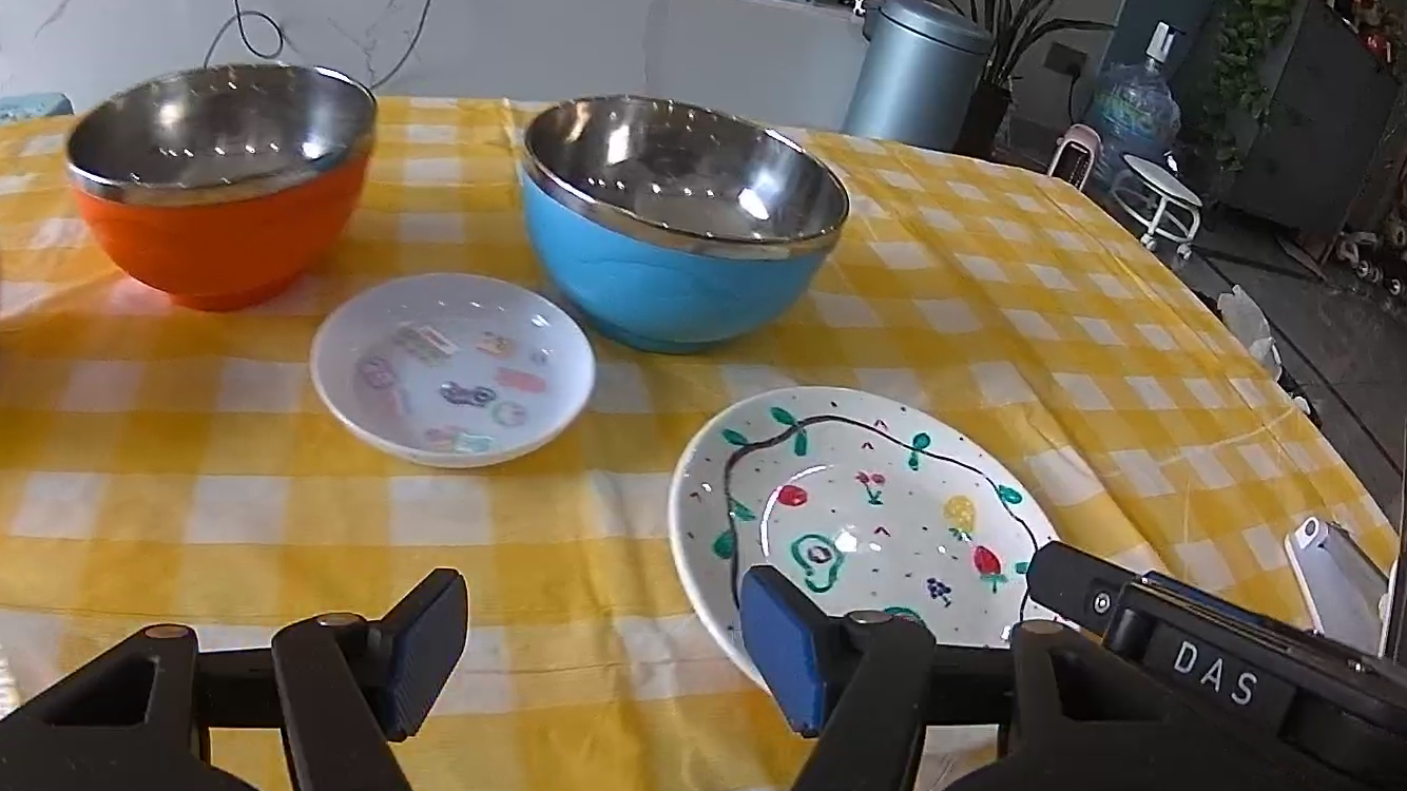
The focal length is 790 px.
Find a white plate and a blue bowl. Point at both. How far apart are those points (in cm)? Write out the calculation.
White plate: at (449, 371), depth ≈ 27.8 cm
Blue bowl: at (713, 266), depth ≈ 25.2 cm
Offset in the image plane ≈ 9.6 cm
Depth offset = 27.8 - 25.2 = 2.6 cm
Straight-line distance = √(offset in the image plane² + depth offset²) = √(9.6² + 2.6²) = 9.9 cm
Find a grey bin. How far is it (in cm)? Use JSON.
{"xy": [924, 61], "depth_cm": 135.2}
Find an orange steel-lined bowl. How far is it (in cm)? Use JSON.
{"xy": [179, 152], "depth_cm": 28.9}
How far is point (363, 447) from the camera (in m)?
0.247
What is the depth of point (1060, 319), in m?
0.406
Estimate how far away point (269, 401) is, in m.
0.256
